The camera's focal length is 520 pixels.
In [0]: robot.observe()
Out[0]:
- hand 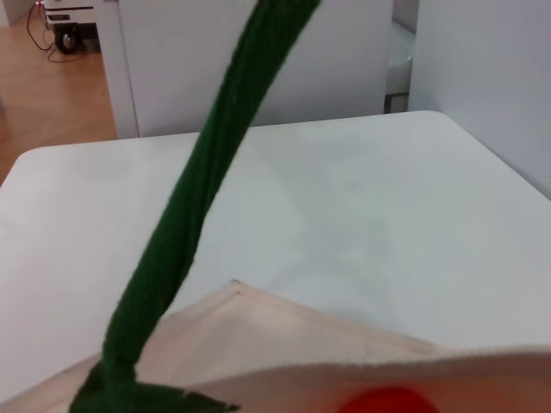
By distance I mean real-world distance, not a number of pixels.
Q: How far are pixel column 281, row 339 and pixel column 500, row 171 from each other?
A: Around 34cm, point to point.
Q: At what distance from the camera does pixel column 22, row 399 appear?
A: Approximately 33cm.
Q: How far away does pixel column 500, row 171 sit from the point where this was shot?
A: About 57cm.
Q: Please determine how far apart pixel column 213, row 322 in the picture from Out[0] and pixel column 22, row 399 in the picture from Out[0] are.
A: Straight line: 13cm.
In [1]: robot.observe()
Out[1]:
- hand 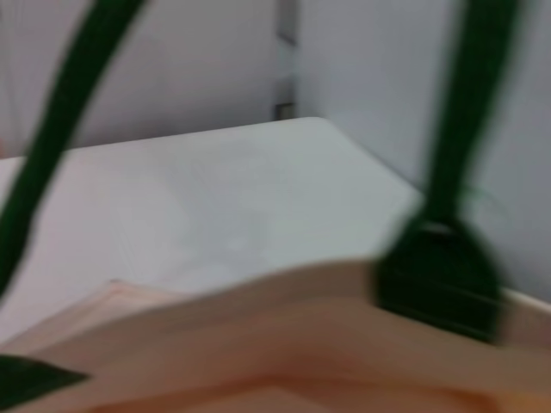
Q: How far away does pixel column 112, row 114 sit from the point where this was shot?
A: That's 71cm.
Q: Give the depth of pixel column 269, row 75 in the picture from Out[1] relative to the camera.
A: 80cm or so.
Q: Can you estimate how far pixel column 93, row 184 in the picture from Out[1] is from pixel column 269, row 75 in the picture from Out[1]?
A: Roughly 33cm in a straight line.
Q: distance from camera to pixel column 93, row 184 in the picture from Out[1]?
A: It's 59cm away.
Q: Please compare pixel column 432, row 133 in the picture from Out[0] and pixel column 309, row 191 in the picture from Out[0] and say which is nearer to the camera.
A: The closer one is pixel column 309, row 191 in the picture from Out[0].
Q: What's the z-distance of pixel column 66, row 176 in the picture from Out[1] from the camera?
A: 60cm, roughly.
